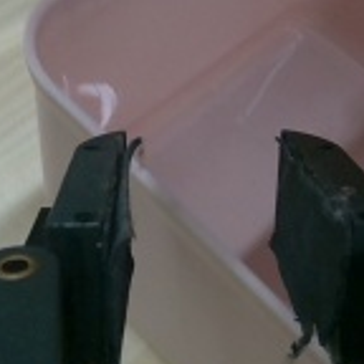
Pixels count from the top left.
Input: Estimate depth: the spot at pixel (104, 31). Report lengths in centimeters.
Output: 18.4 centimetres
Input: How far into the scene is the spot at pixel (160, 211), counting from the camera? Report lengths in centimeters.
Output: 12.3 centimetres
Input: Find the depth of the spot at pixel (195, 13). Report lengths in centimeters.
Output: 23.2 centimetres
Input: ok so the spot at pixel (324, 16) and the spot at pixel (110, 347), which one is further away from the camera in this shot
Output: The spot at pixel (324, 16)
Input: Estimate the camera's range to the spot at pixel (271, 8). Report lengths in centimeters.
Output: 30.1 centimetres
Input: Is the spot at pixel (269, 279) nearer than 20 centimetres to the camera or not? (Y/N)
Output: N
